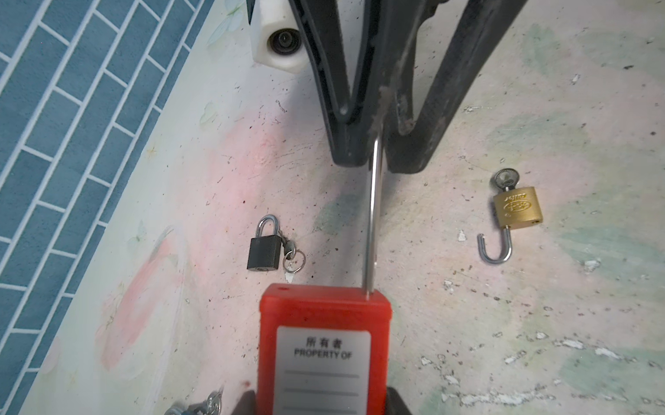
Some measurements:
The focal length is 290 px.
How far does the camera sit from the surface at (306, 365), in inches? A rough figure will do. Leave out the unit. 3
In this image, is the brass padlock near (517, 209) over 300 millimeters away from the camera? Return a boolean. false
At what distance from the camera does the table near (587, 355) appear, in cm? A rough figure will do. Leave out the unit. 14
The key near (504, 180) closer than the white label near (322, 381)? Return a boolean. false
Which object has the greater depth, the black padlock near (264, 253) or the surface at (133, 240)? surface at (133, 240)
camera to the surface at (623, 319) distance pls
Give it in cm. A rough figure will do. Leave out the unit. 14
